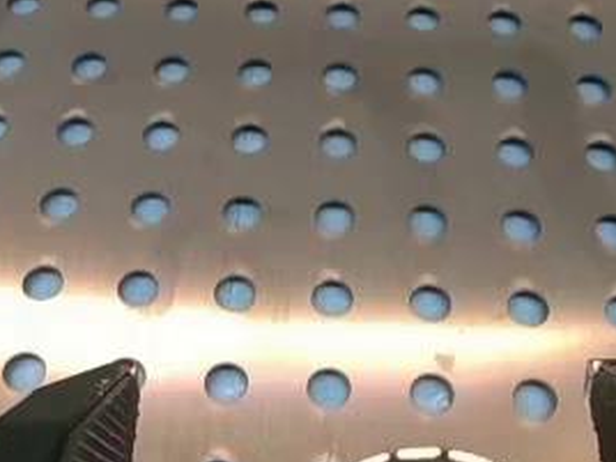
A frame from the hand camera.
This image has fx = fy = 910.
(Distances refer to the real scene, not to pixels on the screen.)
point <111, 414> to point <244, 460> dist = 3.6 inches
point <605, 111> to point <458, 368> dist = 3.2 inches
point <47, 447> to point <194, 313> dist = 4.5 inches
